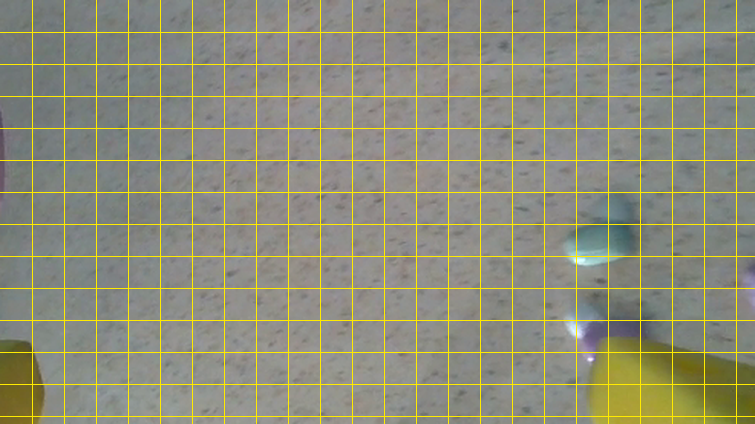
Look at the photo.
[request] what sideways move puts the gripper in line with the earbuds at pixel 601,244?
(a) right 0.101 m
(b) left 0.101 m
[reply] a
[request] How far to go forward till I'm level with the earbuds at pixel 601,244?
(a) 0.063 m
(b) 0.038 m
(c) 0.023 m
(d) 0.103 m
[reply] d
